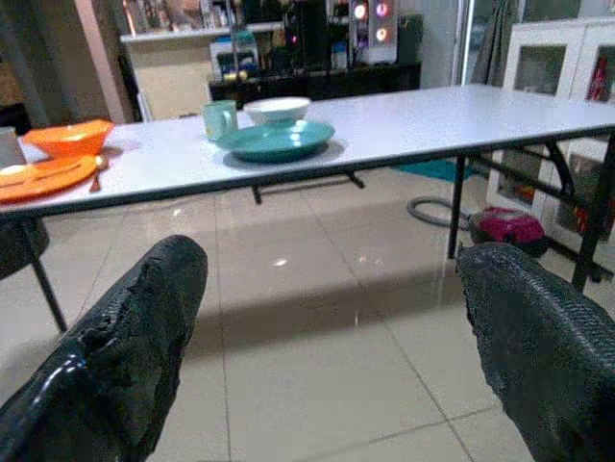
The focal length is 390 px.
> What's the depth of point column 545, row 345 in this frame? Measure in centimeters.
~6.7 centimeters
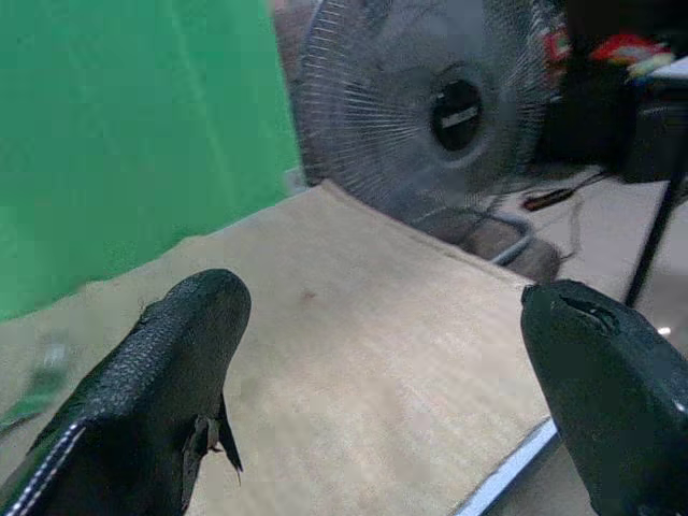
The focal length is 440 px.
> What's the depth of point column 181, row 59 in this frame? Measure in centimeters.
~35.0 centimeters
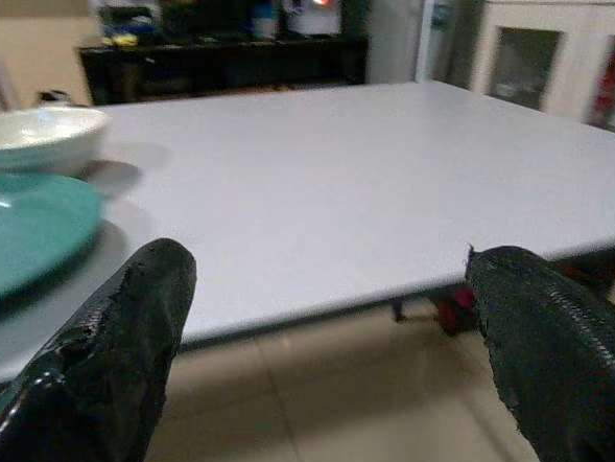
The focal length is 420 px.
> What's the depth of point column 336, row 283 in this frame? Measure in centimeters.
~30.4 centimeters
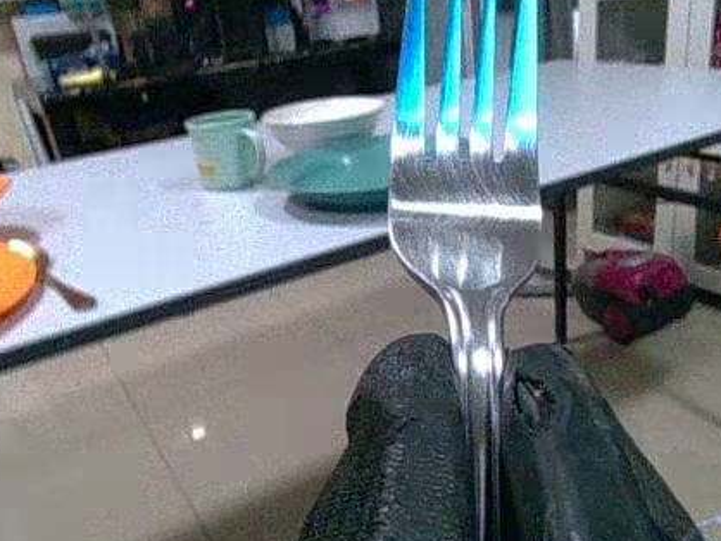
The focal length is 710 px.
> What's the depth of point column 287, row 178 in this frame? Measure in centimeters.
~74.8 centimeters
